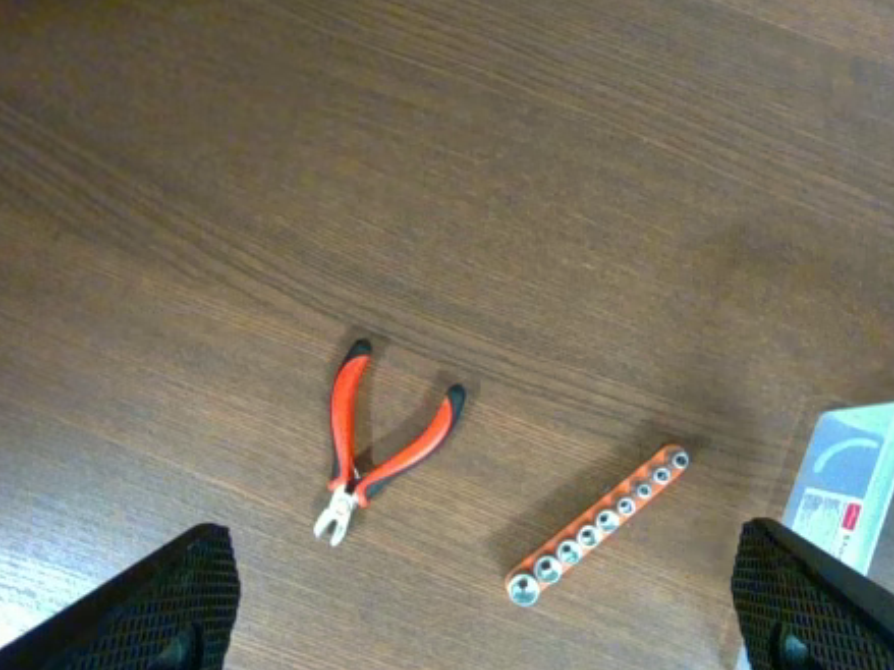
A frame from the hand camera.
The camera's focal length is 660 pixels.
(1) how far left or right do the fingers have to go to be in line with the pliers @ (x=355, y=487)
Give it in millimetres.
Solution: 74mm to the left.
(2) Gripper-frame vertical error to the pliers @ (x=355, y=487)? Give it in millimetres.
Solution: Move 166mm down.
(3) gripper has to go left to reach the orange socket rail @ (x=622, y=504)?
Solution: no
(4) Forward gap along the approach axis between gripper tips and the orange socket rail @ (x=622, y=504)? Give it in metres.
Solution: Roughly 0.210m ahead of the tips.
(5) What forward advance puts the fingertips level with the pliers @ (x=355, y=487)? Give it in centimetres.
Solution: Roughly 21.2cm ahead of the tips.
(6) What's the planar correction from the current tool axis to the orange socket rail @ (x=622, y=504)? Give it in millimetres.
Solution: Shift 72mm to the right and 175mm down.
